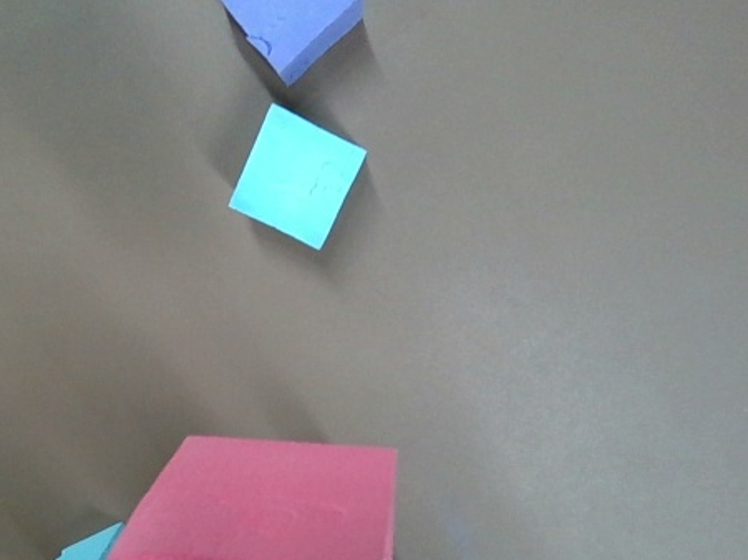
A gripper closing on the light blue block at x=299, y=174 needs an opening of about 5.7 cm.
Depth comparison of the light blue block at x=299, y=174 and the dark pink block at x=251, y=552: the farther is the light blue block.
The real-world distance between the light blue block at x=299, y=174 and the dark pink block at x=251, y=552 is approximately 27.4 cm.
